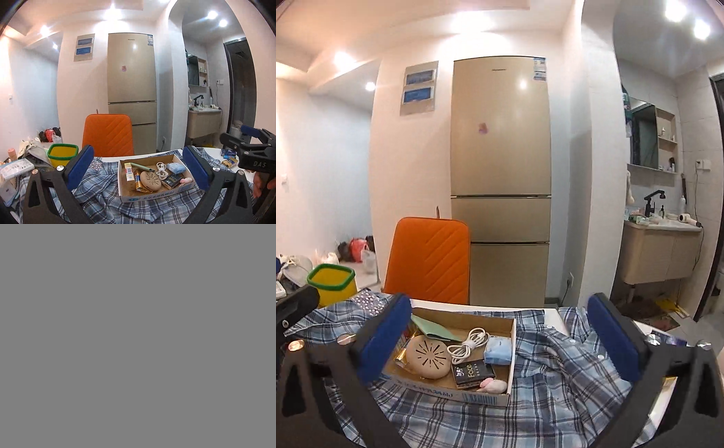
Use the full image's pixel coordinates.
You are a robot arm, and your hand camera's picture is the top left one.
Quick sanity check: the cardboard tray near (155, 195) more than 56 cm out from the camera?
Nope.
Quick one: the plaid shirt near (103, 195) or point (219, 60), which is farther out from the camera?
Point (219, 60).
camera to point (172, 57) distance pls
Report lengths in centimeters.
114.9 cm.
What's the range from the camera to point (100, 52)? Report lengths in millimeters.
1354 mm.
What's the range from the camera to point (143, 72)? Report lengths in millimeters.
1047 mm.
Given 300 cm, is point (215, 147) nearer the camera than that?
Yep.
